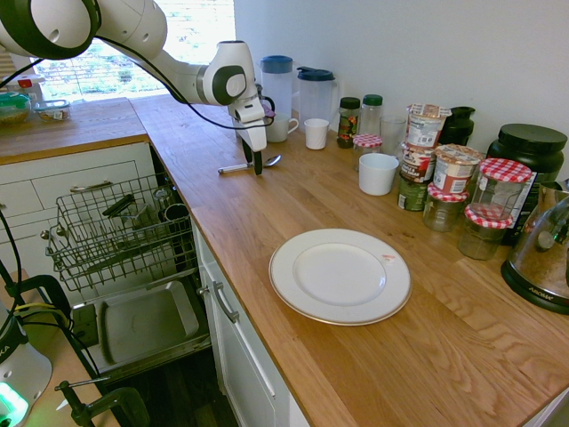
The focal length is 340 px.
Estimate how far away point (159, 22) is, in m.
0.581
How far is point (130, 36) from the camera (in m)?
0.557
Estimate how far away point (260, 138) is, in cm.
86.9
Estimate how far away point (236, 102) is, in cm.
86.2
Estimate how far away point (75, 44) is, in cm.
43.8
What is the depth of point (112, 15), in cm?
51.7
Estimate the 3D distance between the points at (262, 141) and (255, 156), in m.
0.070
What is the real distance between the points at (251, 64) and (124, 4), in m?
0.355
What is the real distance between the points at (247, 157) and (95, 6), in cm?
60.0
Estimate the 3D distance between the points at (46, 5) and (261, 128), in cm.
51.5
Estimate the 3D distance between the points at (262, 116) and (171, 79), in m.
0.227
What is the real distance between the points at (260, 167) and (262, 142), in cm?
10.7
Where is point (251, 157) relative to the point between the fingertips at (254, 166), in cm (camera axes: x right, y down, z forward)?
-1.3, -3.1, 2.4
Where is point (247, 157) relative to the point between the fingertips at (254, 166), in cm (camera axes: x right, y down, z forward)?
-2.3, -3.0, 2.0
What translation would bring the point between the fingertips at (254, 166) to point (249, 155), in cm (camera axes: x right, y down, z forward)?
-1.8, -3.8, 1.7
